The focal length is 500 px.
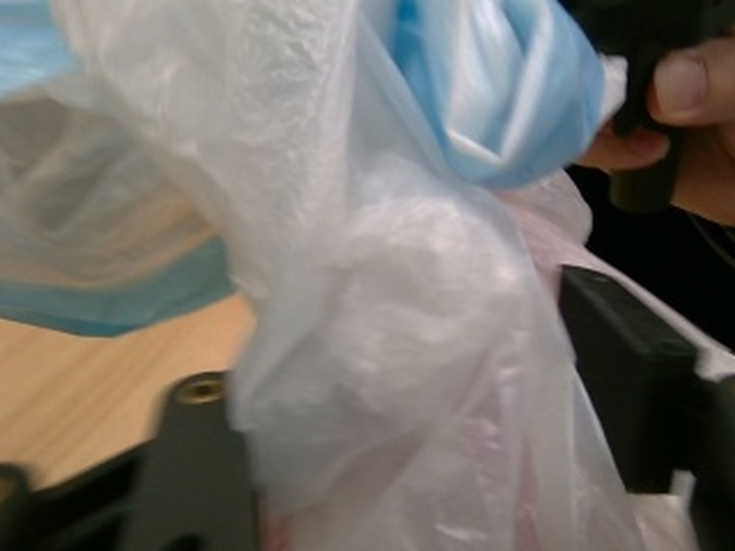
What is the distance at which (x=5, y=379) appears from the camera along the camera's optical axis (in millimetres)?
401

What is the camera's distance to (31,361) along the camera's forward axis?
16.36 inches

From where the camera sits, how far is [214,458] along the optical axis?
61 mm

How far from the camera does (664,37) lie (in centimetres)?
14.1

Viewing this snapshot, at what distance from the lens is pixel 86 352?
0.431m

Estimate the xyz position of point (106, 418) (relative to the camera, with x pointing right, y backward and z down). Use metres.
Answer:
(-0.200, -0.397, 0.111)

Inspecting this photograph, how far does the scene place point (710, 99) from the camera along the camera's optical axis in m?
0.142

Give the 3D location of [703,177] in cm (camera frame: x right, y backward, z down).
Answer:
(13.4, -18.8, -3.9)

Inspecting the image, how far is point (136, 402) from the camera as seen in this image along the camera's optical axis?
1.350 feet

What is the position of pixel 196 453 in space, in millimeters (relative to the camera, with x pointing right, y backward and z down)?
(-20, -61, 21)

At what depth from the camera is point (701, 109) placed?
14.4 cm

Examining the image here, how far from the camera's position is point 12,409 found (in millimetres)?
387
